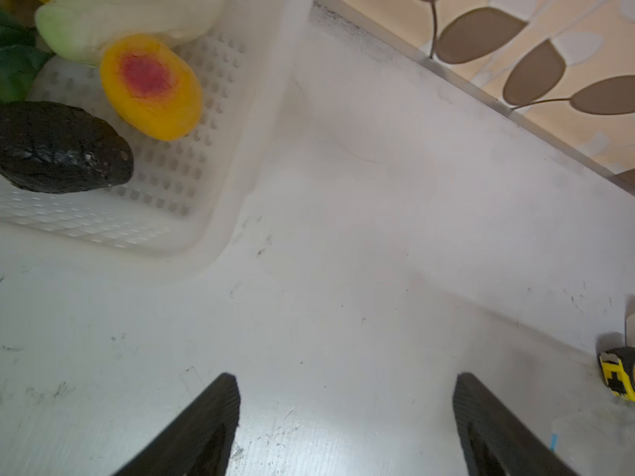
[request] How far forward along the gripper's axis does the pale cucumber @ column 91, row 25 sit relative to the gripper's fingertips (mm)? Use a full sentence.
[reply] In the pointing direction, the distance still to close between the jaws and the pale cucumber @ column 91, row 25 is 163 millimetres.
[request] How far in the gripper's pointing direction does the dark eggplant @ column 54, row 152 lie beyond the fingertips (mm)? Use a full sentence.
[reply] The forward distance from the fingertips along the gripper's pointing direction to the dark eggplant @ column 54, row 152 is 110 millimetres.
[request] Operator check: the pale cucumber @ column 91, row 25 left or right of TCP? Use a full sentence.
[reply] Relative to the gripper, the pale cucumber @ column 91, row 25 is on the left.
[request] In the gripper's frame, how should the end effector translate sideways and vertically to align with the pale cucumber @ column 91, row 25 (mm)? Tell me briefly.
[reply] Shift 172 millimetres left and 128 millimetres up.
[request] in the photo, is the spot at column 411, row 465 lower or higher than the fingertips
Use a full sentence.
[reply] In the photo, the spot at column 411, row 465 appears lower than the fingertips.
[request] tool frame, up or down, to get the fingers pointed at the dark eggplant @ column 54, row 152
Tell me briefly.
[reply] You'd move up.
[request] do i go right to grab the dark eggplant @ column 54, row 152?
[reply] No
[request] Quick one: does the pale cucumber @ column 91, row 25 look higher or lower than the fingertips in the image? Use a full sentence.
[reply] In the image, the pale cucumber @ column 91, row 25 appears higher than the fingertips.
